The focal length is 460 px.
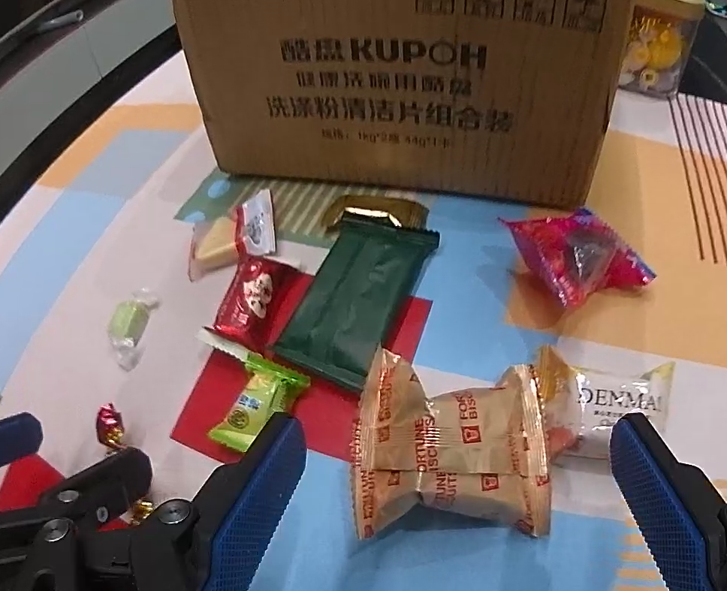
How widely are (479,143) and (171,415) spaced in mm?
201

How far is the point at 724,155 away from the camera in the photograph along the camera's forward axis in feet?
0.863

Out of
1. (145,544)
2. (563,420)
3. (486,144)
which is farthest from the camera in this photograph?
(486,144)

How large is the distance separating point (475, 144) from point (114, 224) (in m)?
0.251

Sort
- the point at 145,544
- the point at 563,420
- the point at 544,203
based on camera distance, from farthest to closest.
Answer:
the point at 544,203 > the point at 563,420 > the point at 145,544

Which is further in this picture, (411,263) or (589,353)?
(411,263)

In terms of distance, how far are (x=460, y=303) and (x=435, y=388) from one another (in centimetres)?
4.6

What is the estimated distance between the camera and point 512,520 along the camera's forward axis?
5.81 inches

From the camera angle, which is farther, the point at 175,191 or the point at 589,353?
the point at 175,191

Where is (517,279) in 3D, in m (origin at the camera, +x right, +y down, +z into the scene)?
(0.076, -0.008, 0.221)

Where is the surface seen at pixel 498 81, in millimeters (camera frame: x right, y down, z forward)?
(58, -98, 188)

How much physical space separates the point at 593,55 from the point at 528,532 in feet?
0.645

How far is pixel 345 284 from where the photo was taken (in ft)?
0.725

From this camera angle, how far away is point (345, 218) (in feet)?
0.805

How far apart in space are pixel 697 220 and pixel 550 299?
123 millimetres

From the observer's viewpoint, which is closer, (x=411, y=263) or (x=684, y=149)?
(x=411, y=263)

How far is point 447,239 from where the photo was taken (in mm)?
242

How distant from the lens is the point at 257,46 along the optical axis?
0.206 metres

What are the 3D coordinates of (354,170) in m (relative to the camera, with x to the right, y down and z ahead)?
(-0.006, -0.071, 0.261)

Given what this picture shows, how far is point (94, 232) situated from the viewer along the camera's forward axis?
0.297 metres

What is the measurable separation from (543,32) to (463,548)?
20.9cm

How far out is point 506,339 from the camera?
0.661 feet

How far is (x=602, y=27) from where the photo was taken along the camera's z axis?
0.488ft
